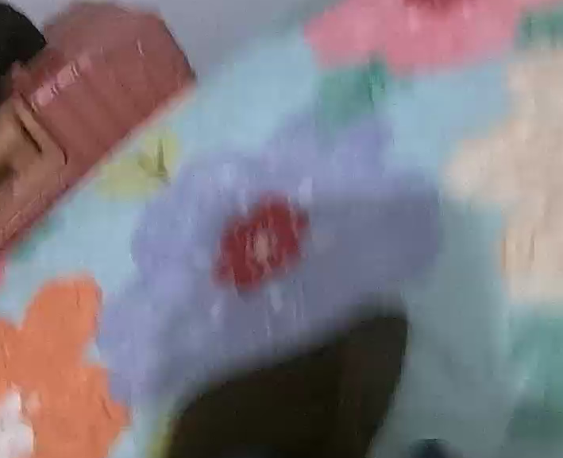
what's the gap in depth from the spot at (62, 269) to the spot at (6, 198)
10.2 centimeters
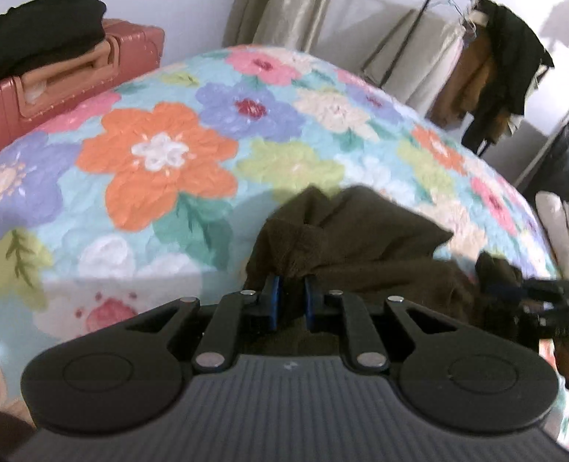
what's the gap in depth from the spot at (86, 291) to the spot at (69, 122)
6.9 centimeters
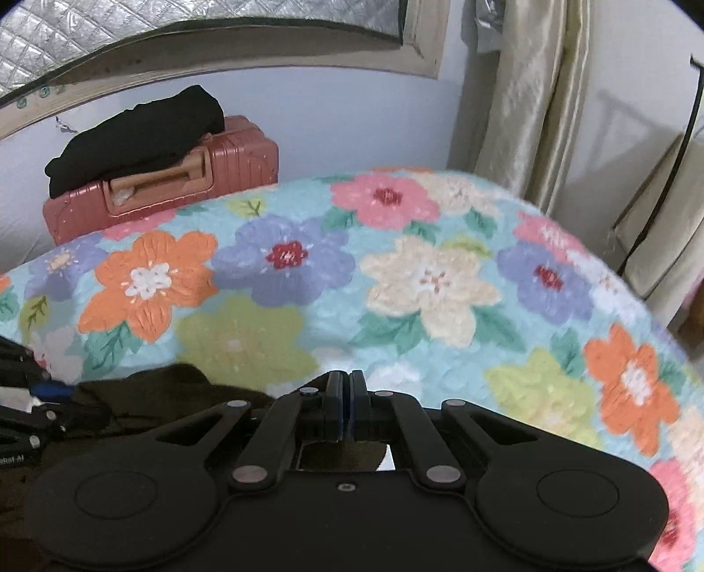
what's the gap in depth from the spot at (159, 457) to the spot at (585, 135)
71.9 centimeters
